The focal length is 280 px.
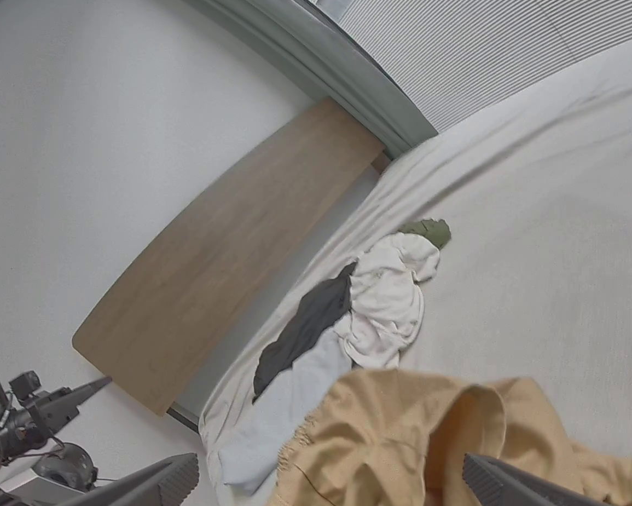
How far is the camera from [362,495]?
0.420ft

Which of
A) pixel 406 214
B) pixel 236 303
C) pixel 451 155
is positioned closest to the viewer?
pixel 406 214

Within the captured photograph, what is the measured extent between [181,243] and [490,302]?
0.926 m

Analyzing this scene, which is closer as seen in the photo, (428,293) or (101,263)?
(428,293)

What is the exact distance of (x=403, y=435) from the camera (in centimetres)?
13.8

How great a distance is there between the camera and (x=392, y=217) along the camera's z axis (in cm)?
76.4

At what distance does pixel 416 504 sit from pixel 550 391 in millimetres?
144

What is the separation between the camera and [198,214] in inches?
38.70

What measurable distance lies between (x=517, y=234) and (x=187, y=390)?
0.984 meters

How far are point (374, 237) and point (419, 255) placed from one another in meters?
0.314

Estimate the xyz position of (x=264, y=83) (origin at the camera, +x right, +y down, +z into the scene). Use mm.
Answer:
(-255, -847, 1342)

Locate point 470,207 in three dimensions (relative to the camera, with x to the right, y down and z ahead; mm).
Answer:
(275, -91, 476)

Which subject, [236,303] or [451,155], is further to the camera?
[236,303]

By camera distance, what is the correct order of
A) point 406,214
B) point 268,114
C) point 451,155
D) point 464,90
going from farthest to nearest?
point 268,114 > point 464,90 > point 451,155 > point 406,214

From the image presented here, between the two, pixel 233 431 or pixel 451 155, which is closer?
pixel 233 431

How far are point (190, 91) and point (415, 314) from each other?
133.3 centimetres

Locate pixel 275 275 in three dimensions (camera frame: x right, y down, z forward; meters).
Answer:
(-0.153, 0.081, 1.068)

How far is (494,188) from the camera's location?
18.00 inches

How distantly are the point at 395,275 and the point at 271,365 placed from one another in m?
0.312

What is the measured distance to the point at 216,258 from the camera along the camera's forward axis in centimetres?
96.4

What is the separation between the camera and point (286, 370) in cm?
49.4

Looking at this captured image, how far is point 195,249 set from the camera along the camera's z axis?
945 millimetres

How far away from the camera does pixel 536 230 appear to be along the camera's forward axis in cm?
30.2
